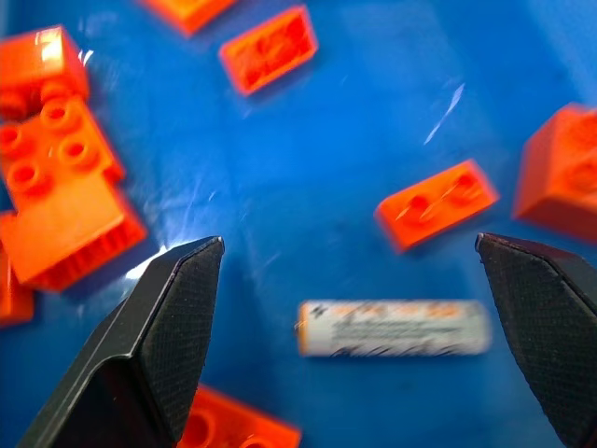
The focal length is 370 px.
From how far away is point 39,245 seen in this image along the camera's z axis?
0.319 ft

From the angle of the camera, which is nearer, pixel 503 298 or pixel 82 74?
pixel 503 298

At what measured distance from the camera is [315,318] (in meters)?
0.10

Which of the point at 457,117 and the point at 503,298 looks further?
the point at 457,117

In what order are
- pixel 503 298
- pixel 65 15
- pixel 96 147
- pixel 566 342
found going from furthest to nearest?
1. pixel 65 15
2. pixel 96 147
3. pixel 503 298
4. pixel 566 342

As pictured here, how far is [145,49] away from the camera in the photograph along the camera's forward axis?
141mm

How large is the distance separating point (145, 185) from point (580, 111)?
0.458ft

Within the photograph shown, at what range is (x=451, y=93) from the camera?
141 mm

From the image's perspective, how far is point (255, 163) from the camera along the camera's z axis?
0.13 m

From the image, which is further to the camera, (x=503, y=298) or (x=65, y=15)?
(x=65, y=15)

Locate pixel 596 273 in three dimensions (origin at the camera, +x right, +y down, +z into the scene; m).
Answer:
(0.059, 0.010, 0.070)

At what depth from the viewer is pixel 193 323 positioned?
0.260 ft

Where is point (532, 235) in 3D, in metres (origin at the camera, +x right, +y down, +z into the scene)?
(0.077, 0.004, 0.118)

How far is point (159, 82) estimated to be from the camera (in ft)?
0.45

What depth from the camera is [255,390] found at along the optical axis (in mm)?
100

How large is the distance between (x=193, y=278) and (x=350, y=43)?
11.7cm

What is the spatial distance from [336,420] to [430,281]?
0.05m

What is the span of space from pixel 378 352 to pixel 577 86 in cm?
13.4

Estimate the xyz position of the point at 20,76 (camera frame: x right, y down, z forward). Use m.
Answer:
(-0.089, -0.048, 0.119)

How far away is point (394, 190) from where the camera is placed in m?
0.12

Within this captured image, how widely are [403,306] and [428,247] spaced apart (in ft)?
0.08

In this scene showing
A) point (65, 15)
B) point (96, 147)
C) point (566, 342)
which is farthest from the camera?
point (65, 15)

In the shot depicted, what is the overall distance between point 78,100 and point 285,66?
76mm
